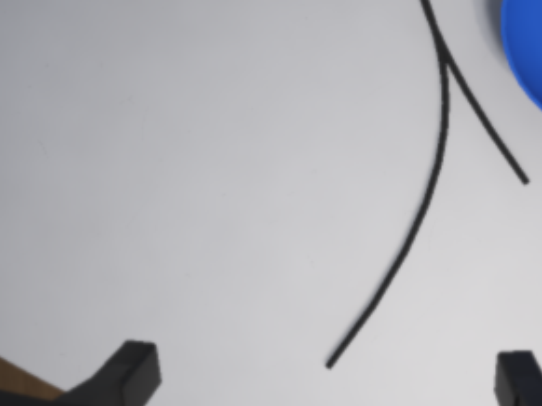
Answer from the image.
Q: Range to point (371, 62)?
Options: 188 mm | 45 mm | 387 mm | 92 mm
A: 387 mm
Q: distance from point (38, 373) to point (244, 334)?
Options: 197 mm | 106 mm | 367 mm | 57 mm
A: 197 mm
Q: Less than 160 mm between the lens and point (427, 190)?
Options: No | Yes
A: No
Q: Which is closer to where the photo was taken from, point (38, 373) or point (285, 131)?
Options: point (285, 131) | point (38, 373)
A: point (285, 131)
